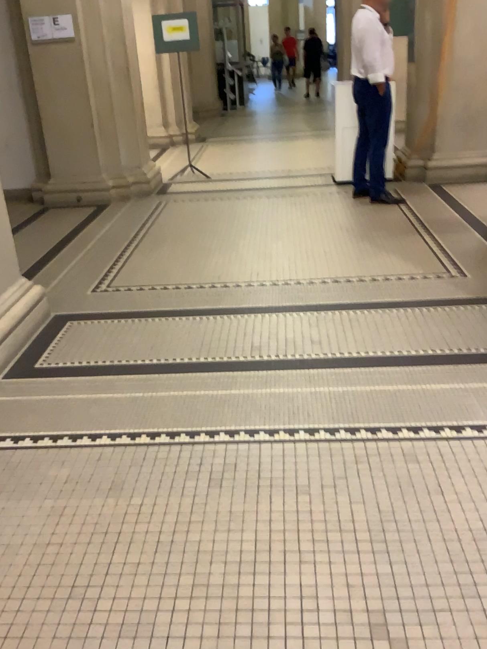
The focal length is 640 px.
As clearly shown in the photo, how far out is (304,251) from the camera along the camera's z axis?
14.6 feet

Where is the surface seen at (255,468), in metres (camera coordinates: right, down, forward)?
(0.04, 0.52, 2.32)

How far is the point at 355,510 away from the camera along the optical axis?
2099 millimetres

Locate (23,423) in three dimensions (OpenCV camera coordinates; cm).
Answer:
(-91, 41, 269)

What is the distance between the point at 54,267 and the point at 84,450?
223 centimetres

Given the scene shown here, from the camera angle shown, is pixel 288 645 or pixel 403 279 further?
pixel 403 279

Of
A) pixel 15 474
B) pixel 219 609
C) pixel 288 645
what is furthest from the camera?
pixel 15 474

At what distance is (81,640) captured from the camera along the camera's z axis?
67.7 inches

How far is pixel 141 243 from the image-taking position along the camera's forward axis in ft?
15.8

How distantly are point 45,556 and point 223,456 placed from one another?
70 centimetres

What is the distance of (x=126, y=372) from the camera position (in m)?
3.06

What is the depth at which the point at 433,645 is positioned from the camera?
1639mm

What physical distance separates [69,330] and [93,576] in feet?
6.01

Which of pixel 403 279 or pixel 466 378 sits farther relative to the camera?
pixel 403 279

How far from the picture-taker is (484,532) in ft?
6.46

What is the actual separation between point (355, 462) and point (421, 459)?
0.76ft

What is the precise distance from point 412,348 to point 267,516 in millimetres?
1344

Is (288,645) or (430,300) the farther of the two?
(430,300)

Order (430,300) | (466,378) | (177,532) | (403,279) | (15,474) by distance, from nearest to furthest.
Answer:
1. (177,532)
2. (15,474)
3. (466,378)
4. (430,300)
5. (403,279)

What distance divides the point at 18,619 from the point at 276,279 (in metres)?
2.61

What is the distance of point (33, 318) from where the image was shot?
360 cm

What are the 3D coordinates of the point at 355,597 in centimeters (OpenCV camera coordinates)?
(31, 75, 179)

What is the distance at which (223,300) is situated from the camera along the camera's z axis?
3.78m
